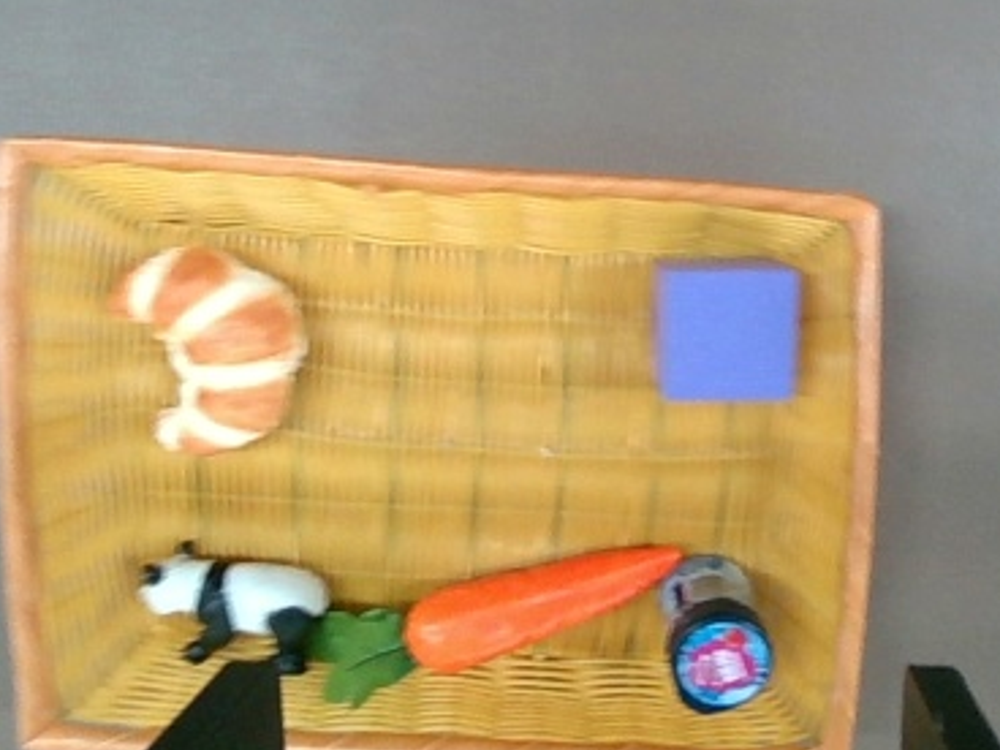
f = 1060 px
Query: What's the grasp width for the purple block?
Result: 6.4 centimetres
Query: how far away is the basket from the camera in this shot
Result: 54.2 centimetres
